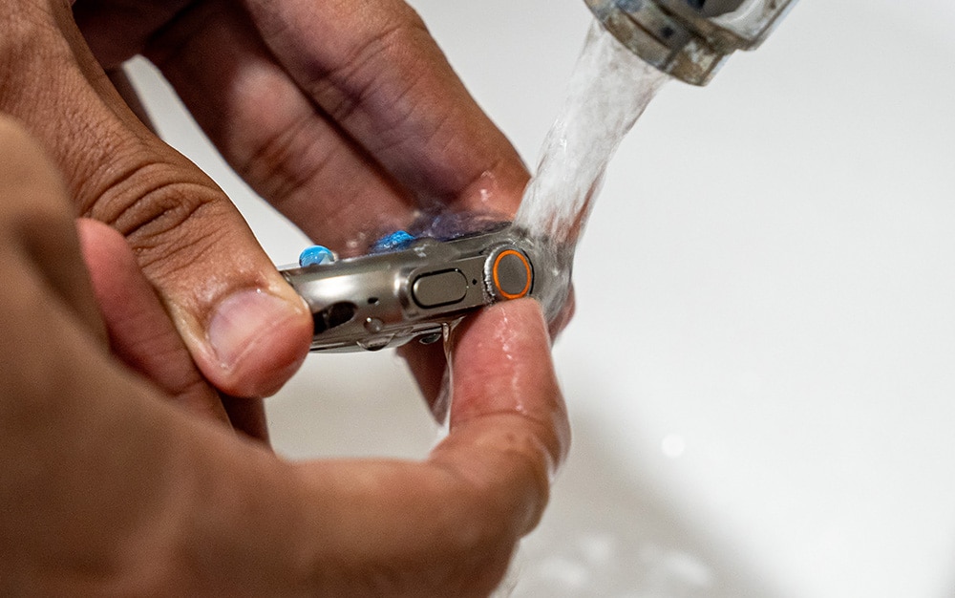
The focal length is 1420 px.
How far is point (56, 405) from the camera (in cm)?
15.0
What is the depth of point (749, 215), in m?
0.332
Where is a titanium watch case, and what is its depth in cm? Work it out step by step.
Position in the image: (413, 289)
Endpoints: (312, 312), (536, 259)
Size in the image = sqrt((536 - 312)**2 + (312 - 259)**2) = 230 px
Physical size ~ 3.7 cm
Distance = focal length * physical size / size in the image = 1420 * 3.7 / 230 = 22.8 cm
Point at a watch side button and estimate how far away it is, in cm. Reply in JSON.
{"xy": [439, 288], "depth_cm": 22.8}
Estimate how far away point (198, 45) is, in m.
0.302
